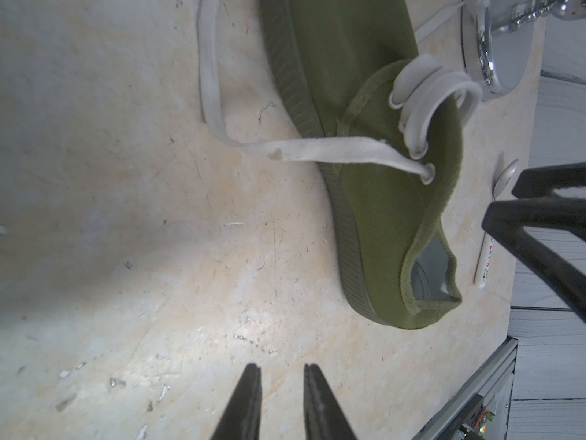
**Side offset from my fingertips to the spoon at (502, 180)? (in inches)**
right 13.1 in

**How far are the gripper fingertips from the green shoe at (353, 87)? (in inches)**
5.1 in

**How far is the spoon at (502, 180) in front of your fingers, counting only the direction they point? (in inches)**
11.5 in

